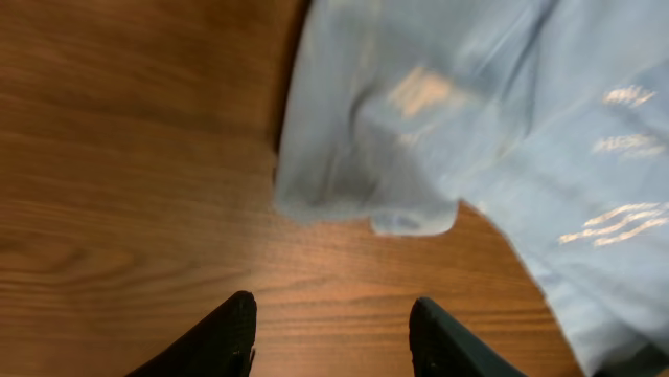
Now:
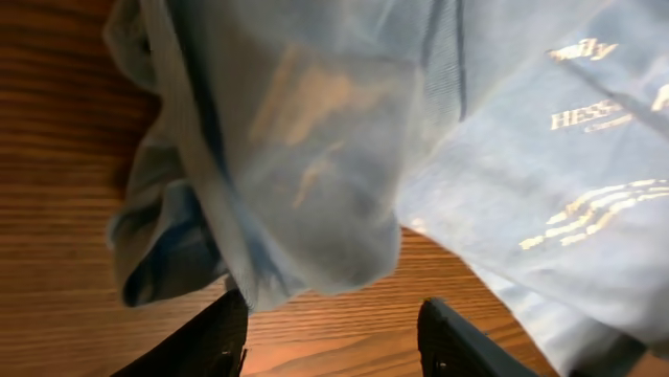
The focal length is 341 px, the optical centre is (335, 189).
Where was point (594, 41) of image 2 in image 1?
[640, 87]
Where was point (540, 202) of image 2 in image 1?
[581, 206]
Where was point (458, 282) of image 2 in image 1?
[505, 260]
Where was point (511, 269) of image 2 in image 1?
[550, 258]
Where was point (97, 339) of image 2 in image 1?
[252, 250]
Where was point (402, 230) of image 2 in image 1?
[469, 211]
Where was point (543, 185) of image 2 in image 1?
[584, 193]
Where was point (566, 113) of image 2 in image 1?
[610, 138]
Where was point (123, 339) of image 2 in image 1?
[266, 254]
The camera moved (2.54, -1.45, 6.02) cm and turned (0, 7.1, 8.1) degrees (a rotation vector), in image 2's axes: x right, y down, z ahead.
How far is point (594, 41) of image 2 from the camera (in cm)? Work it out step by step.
In image 1: (640, 87)
Lens distortion: small
Without the rotation = (640, 87) rotated by (0, -7.1, -8.1) degrees = (556, 61)
Disparity in x = 556 - 594 = -38 px
Pixels from centre = 556 - 335 = 221 px
Depth = (focal length * move right - pixels from centre * move ahead) / disparity = (341 * 2.54 - 221 * 6.02) / (-38) = (866.14 - 1330.42) / (-38) = -464.28 / (-38) = 12.2 cm
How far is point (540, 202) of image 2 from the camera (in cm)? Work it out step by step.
In image 1: (581, 206)
Lens distortion: small
Without the rotation = (581, 206) rotated by (0, -7.1, -8.1) degrees = (522, 175)
Disparity in y = 175 - 202 = -27 px
Pixels from centre = 175 - 189 = -14 px
Depth = (focal length * move down - pixels from centre * move ahead) / disparity = (341 * (-1.45) - (-14) * 6.02) / (-27) = (-494.45 - (-84.28)) / (-27) = -410.17 / (-27) = 15.2 cm
